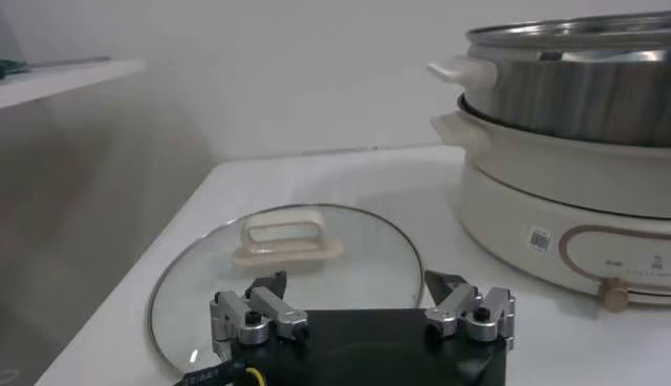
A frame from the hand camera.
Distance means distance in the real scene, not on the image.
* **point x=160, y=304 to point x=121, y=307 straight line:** 4.3 cm
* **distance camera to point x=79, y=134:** 68.4 cm
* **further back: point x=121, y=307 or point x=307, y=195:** point x=307, y=195
